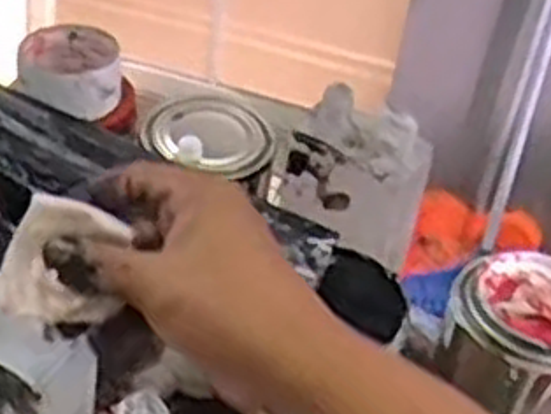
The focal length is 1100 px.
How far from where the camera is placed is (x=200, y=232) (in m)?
0.475

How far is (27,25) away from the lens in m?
2.593

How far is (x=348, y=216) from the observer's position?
83.8cm

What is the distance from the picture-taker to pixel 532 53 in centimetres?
211.7

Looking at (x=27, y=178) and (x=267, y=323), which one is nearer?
(x=267, y=323)

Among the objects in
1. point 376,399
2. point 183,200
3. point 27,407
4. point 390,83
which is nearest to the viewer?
point 376,399

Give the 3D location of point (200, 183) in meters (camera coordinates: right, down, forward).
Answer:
(-0.033, -0.011, 0.491)

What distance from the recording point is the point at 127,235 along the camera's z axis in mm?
499

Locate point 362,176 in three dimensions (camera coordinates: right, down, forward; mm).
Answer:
(63, -23, 803)

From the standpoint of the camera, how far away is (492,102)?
221.3cm

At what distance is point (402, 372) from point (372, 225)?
0.399 metres

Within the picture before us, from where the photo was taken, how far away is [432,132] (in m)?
2.299

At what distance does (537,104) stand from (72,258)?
177.1cm

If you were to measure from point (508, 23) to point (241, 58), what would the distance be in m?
0.622

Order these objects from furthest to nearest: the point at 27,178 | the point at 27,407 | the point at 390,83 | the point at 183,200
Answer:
the point at 390,83 > the point at 27,178 > the point at 27,407 > the point at 183,200

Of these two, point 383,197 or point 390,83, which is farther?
point 390,83

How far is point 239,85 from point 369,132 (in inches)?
65.73

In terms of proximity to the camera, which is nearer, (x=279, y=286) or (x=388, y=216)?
(x=279, y=286)

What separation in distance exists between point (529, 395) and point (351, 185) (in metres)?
0.191

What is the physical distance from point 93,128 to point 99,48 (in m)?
0.110

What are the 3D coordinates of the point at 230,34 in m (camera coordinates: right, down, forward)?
(-0.099, -0.385, 2.430)

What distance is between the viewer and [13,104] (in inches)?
32.66

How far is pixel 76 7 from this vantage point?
2558 millimetres
